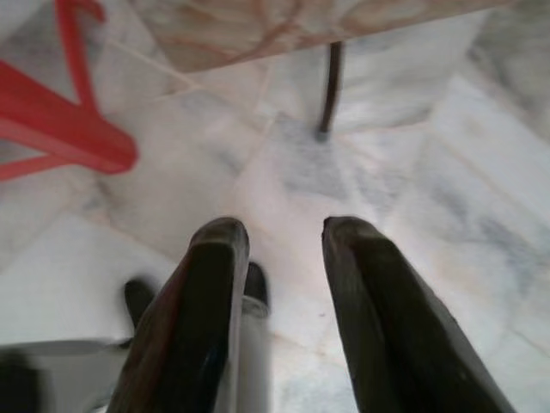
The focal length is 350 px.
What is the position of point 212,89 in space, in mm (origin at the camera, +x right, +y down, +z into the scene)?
(-113, -205, 631)

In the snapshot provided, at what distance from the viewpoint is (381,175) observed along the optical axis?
629 millimetres

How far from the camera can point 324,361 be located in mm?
620

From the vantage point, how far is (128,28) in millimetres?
635

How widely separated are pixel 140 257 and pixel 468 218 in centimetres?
60.1

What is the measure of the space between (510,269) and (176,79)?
0.698 meters

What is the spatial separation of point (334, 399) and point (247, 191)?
40.4 centimetres

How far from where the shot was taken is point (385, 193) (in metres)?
0.630

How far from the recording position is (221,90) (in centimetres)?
63.0

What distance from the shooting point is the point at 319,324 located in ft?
2.041

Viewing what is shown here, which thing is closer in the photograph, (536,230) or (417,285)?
(417,285)

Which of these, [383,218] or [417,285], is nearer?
[417,285]

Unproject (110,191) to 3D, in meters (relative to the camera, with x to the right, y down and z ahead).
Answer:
(-0.300, -0.019, 0.633)

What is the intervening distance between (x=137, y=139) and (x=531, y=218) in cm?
73.2

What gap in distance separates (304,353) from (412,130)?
44.5 centimetres

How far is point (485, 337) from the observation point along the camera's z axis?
631 millimetres

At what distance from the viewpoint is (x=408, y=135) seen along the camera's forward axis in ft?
2.059

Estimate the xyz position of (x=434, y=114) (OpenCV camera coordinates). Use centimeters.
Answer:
(28.9, -15.8, 62.8)

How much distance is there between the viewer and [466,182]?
2.066 ft

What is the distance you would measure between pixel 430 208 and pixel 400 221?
0.200ft
